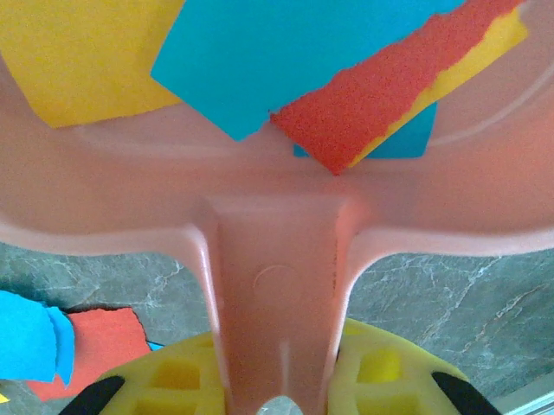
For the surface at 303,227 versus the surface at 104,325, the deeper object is the surface at 104,325.
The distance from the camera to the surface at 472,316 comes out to 143 mm.
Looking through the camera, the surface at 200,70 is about 63 mm away.
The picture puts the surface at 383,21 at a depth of 57 mm.
